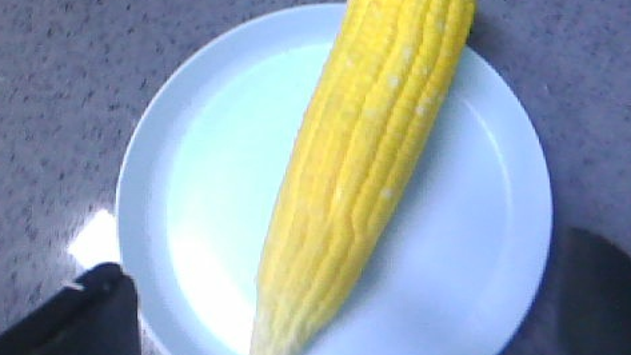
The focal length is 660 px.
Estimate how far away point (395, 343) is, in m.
0.28
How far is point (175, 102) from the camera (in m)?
0.30
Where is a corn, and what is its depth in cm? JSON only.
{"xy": [390, 67], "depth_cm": 25.0}
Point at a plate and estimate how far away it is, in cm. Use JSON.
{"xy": [443, 294], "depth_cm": 28.2}
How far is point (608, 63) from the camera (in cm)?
30.7
